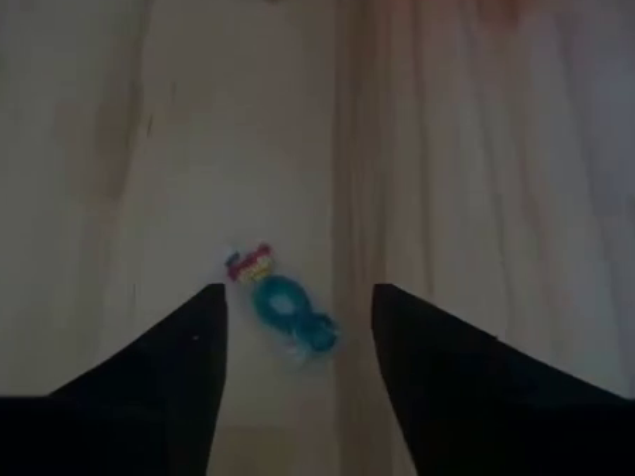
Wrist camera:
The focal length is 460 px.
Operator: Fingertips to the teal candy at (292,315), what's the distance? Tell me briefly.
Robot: About 4.3 inches from the teal candy at (292,315).
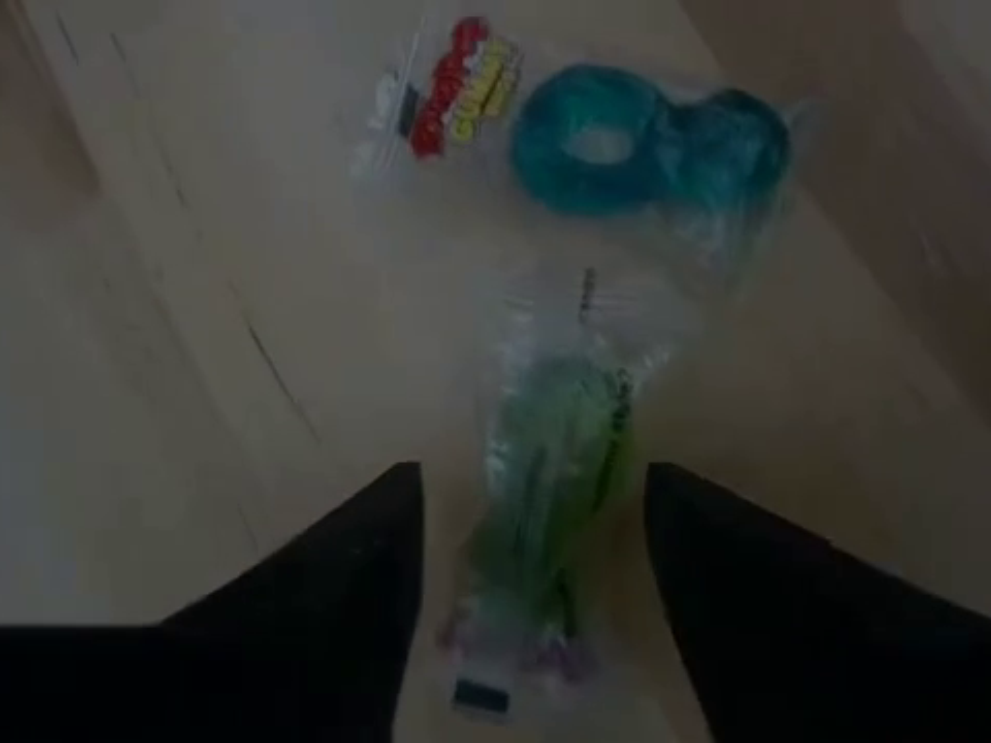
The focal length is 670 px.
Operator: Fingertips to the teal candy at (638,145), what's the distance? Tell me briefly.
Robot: About 2.3 inches from the teal candy at (638,145).
